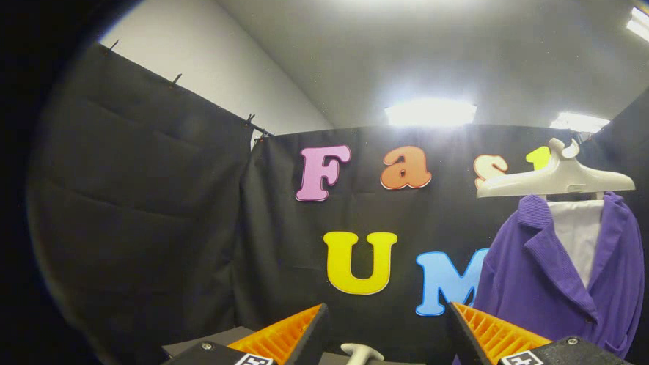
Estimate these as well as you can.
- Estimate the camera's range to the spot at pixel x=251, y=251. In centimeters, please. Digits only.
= 107.1
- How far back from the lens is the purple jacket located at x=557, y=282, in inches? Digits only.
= 7.8
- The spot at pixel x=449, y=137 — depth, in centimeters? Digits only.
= 102.3
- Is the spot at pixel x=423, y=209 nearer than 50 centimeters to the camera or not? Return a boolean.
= False
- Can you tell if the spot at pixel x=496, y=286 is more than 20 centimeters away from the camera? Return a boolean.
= True
